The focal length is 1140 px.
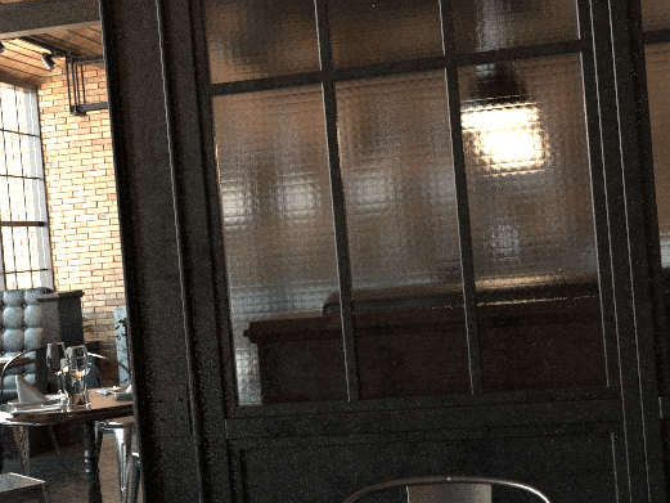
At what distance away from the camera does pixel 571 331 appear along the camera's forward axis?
280cm

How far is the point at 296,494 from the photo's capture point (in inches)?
115

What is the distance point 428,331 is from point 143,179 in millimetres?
843

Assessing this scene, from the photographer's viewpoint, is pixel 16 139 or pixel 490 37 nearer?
pixel 490 37

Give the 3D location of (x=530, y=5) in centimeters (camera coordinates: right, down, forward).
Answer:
(47, -60, 280)

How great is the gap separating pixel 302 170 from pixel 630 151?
802 mm

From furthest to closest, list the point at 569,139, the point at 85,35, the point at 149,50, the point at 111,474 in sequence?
the point at 85,35, the point at 111,474, the point at 149,50, the point at 569,139

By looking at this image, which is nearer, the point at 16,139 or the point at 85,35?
the point at 85,35

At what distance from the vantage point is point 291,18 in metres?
2.91

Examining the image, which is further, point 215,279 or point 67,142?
point 67,142

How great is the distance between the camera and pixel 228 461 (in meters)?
2.94

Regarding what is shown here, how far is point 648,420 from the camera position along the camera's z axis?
2.75 m

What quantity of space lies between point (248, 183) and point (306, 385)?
54cm

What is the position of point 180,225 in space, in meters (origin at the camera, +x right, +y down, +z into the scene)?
(-0.40, -0.07, 2.94)

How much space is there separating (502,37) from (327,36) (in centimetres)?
43

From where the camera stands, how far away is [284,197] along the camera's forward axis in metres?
2.92

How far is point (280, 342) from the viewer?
2.93 metres

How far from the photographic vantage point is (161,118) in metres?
2.97

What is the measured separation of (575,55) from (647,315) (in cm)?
65

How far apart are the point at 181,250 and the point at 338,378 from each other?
1.71ft

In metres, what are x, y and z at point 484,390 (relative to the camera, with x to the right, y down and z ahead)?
(0.37, 0.34, 2.84)

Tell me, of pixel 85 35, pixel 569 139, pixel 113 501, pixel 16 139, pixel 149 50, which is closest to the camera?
pixel 569 139

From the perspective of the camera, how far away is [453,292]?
2850 mm
